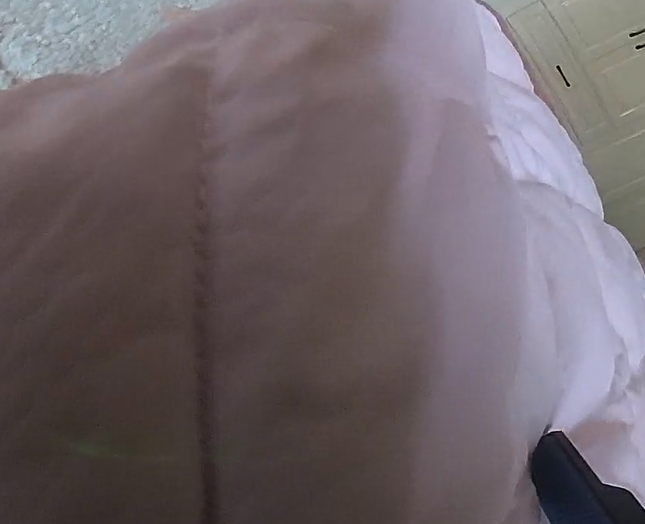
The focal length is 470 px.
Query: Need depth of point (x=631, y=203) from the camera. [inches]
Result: Somewhere near 90.9 inches.
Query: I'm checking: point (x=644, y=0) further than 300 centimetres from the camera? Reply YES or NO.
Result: NO.
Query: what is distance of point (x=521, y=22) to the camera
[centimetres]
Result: Somewhere near 197.0 centimetres.
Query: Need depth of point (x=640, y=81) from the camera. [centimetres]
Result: 190.1 centimetres from the camera.
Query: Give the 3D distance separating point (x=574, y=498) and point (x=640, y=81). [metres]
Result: About 2.603 metres.
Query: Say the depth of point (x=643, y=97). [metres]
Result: 1.944 metres.
